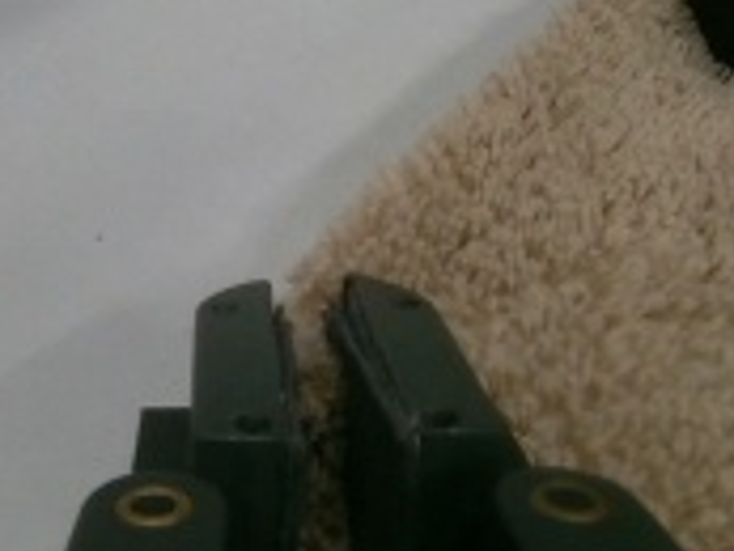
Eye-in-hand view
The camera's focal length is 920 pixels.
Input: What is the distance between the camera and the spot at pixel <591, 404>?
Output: Roughly 9.6 cm from the viewpoint.
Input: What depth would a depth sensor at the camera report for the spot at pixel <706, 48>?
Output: Its depth is about 13.5 cm.
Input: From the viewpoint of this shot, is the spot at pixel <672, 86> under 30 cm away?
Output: Yes
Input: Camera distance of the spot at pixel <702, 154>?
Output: About 11.8 cm.
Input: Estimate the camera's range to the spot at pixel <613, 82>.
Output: I'd say 12.3 cm.
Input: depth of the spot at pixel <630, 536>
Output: The spot at pixel <630, 536> sits about 6.5 cm away.
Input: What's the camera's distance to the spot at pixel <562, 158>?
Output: About 11.2 cm from the camera.
